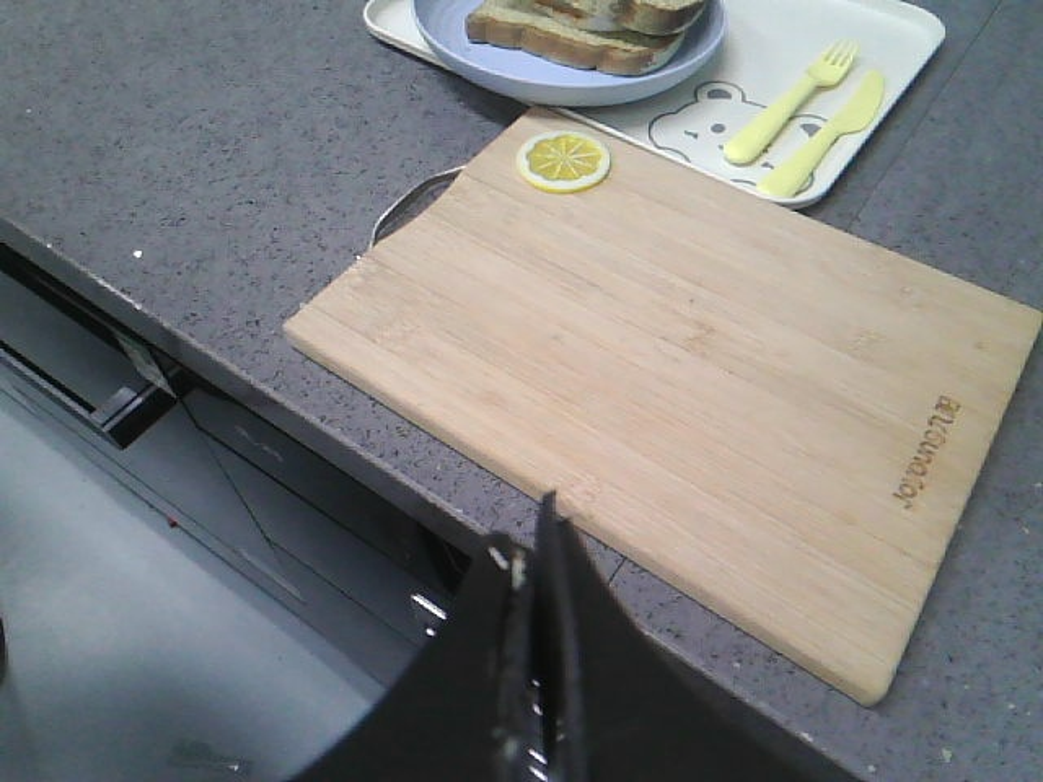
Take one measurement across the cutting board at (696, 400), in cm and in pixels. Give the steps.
Real size: about 32.7 cm
Endpoints: (359, 260), (961, 511)
Apparent size = sqrt((961 - 359)^2 + (511 - 260)^2) = 652 px
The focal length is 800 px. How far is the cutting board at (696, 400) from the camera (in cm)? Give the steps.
Distance from the camera = focal length * real size / apparent size = 800 * 32.7 / 652 = 40.1 cm
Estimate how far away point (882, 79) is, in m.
0.571
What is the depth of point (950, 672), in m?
0.334
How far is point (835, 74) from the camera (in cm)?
57.2
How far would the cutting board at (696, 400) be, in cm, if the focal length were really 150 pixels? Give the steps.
Distance from the camera = focal length * real size / apparent size = 150 * 32.7 / 652 = 7.5 cm
